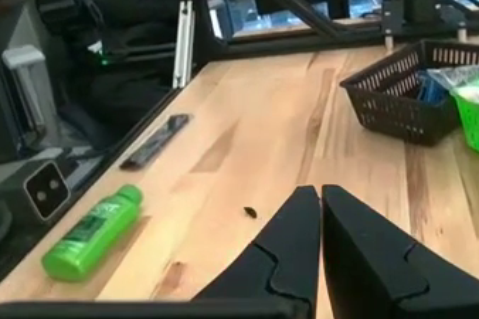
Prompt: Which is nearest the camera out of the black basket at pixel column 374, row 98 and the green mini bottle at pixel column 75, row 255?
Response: The green mini bottle.

